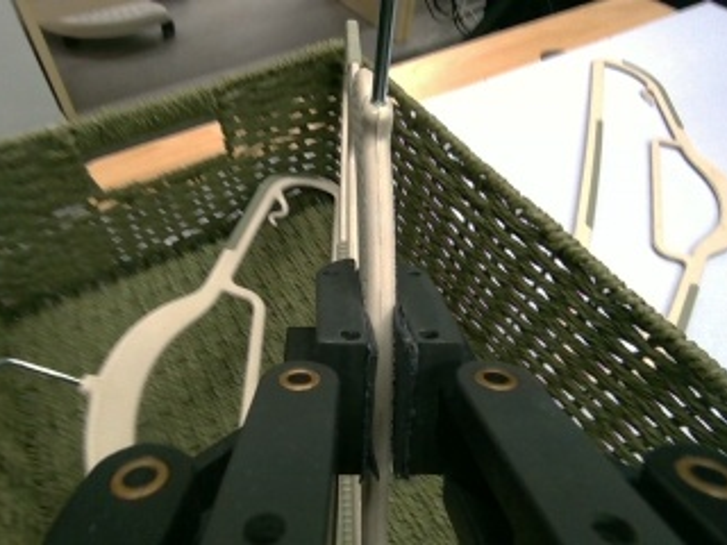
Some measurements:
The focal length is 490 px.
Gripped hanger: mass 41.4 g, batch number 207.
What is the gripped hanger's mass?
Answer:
41.4 g
What distance is the spot at pixel [157, 371] from the camera at, in cm? Round it.
Answer:
~28 cm
Where along the depth axis is the spot at pixel [564, 337], counting from the camera, in cm? Round it.
Answer:
~24 cm
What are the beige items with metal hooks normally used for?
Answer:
Hanging up clothes
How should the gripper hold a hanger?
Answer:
Firmly, without bending the plastic
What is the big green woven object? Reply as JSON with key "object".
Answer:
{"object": "basket"}
From the camera's point of view, is the green woven basket at [564, 307] or the spot at pixel [201, 255] farther away?
Answer:
The spot at pixel [201, 255]
what is distance of the spot at pixel [114, 235] to the camera
Use cm. Round it.
Answer:
~30 cm
